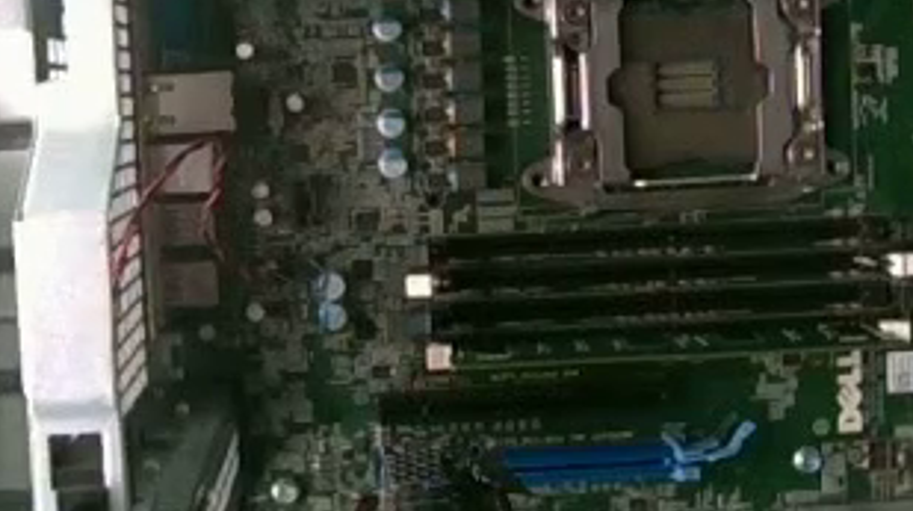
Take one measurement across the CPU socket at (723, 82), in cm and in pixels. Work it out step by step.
Real span ~ 8.4 cm
Opposite edges: (552, 91), (821, 78)
Apparent span = sqrt((821 - 552)**2 + (91 - 78)**2) = 269 px
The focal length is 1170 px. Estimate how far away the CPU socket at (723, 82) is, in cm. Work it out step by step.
Depth = focal length * real span / apparent span = 1170 * 8.4 / 269 = 36.5 cm
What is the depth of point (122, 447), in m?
0.213
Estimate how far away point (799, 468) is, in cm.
36.6
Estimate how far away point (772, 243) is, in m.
0.362
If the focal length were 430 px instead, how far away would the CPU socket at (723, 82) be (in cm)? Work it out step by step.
Depth = focal length * real span / apparent span = 430 * 8.4 / 269 = 13.4 cm
